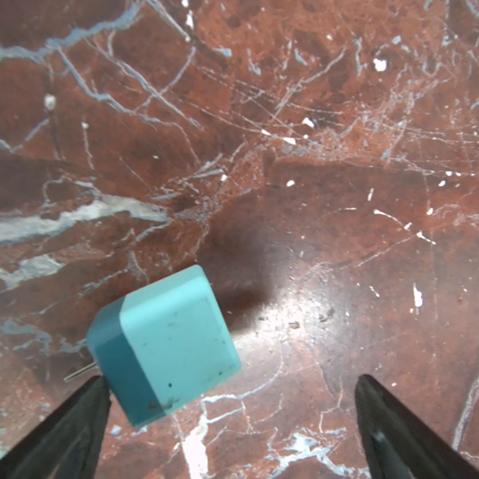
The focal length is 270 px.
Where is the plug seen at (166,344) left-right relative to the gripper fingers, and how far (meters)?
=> The left/right displacement of the plug seen at (166,344) relative to the tool tip is 0.02 meters left.
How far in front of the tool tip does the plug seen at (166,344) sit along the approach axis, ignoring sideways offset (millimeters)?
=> Looking down the gripper's axis, the fingertips are behind the plug seen at (166,344) by 7 millimeters.
